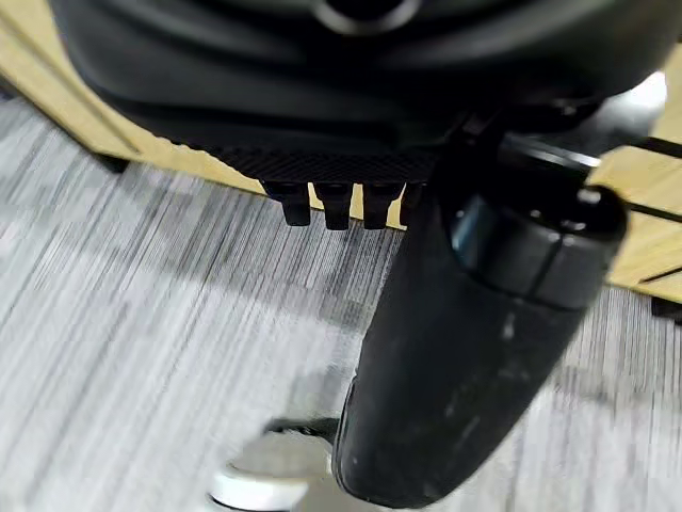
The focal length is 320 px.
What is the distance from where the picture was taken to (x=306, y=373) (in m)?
0.58

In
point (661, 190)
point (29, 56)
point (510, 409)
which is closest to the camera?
point (510, 409)

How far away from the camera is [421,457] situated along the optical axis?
0.07 meters

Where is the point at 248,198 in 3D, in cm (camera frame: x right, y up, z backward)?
(-23.5, 14.6, -68.7)

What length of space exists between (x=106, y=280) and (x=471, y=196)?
0.78 metres

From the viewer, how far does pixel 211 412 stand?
1.829ft

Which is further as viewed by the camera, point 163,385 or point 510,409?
point 163,385

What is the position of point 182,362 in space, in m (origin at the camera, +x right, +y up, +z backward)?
(-0.319, -0.171, -0.584)

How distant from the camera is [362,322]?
1.987ft

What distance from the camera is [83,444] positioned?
54.5 cm

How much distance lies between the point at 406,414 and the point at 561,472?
644 millimetres

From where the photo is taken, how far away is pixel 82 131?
1.923ft

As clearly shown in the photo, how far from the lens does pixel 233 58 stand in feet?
0.14

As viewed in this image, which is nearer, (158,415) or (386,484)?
(386,484)

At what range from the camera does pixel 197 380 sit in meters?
0.57

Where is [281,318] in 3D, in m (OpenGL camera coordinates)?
(-0.146, -0.096, -0.608)

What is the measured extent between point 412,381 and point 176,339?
64.6 centimetres

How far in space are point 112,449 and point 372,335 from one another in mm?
694

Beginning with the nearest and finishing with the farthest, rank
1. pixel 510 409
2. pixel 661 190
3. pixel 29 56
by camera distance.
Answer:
1. pixel 510 409
2. pixel 661 190
3. pixel 29 56

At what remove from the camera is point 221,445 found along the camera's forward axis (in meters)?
0.54

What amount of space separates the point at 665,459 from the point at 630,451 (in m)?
0.06

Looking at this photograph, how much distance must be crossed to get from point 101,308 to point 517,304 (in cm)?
76.7

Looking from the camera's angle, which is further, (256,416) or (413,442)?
(256,416)
